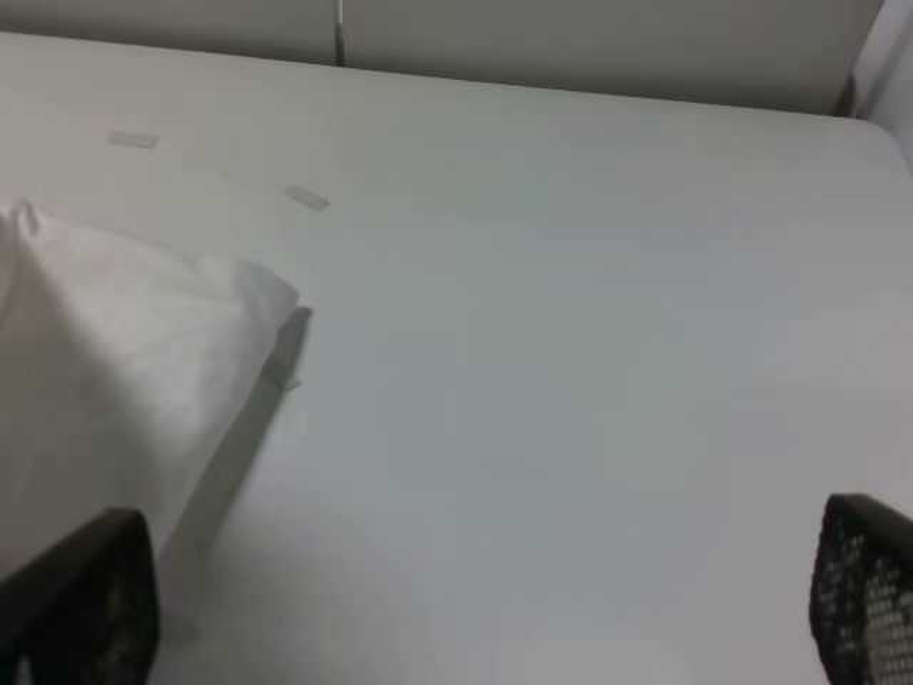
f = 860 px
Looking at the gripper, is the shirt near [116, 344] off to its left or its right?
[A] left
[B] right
[A] left
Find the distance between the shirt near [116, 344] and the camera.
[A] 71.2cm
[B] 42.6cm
[B] 42.6cm
